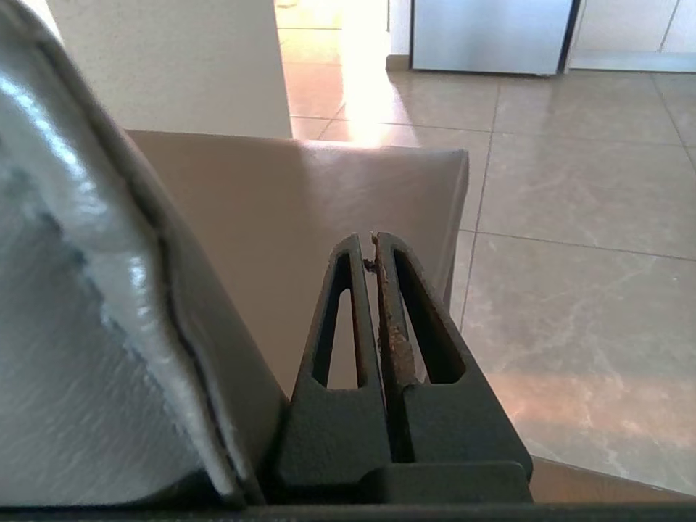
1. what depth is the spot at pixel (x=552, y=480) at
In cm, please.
77.7
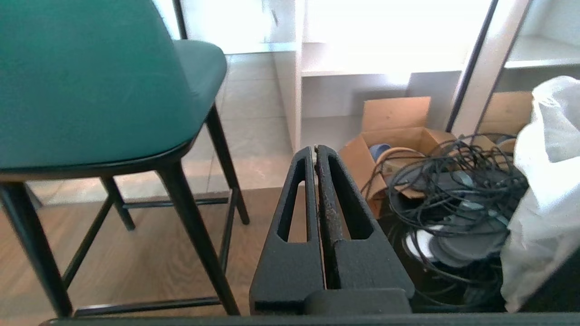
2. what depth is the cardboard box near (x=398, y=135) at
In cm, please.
108.3
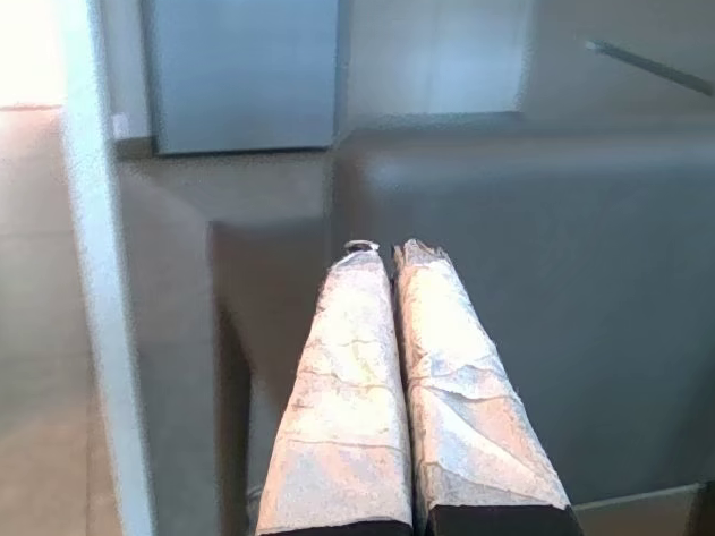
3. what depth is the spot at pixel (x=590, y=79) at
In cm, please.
243.0
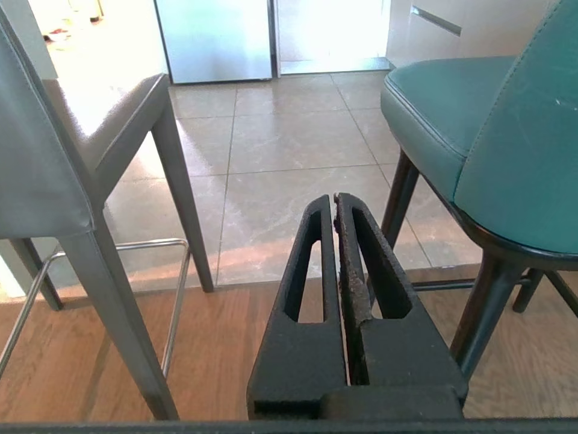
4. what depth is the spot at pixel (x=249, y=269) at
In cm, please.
114.2
